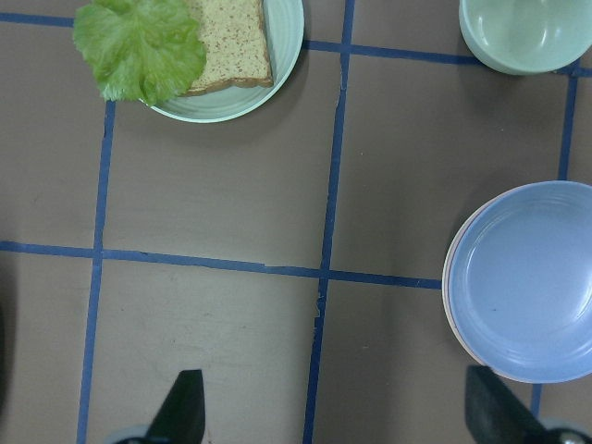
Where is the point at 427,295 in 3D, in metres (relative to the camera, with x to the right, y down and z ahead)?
(0.139, 0.077, 0.460)

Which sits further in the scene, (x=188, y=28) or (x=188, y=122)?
(x=188, y=122)

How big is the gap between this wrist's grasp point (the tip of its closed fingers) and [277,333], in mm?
307

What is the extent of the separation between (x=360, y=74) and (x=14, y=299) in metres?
0.439

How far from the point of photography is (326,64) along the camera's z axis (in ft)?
1.488

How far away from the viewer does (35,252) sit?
0.456 metres

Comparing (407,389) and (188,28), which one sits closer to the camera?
(188,28)

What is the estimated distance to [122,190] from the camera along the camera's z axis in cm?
45.5

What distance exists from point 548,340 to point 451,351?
0.332 ft

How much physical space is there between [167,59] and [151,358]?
0.309 m

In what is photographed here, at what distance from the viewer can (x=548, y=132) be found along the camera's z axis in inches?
17.94

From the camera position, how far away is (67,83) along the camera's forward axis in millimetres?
452

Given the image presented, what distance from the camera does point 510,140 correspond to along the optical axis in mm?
456

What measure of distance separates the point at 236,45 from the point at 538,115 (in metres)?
0.325

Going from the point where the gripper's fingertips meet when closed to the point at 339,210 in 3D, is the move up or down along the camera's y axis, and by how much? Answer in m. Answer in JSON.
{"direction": "up", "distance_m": 0.072}

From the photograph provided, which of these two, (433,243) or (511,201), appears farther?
(433,243)

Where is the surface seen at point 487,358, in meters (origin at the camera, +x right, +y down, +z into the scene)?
(0.193, 0.137, 0.437)

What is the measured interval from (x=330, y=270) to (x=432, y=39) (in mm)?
268

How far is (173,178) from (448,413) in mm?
388

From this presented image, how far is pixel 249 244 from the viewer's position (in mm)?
457

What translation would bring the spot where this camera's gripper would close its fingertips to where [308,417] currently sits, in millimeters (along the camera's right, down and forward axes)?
(-2, 151, 301)

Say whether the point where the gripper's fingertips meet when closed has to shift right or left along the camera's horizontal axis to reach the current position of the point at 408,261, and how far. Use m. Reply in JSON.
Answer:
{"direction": "right", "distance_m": 0.105}

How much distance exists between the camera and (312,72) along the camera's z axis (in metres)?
0.454

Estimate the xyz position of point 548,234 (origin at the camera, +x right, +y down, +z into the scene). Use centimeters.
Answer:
(26.3, 1.1, 44.9)

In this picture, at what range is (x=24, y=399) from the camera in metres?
0.459
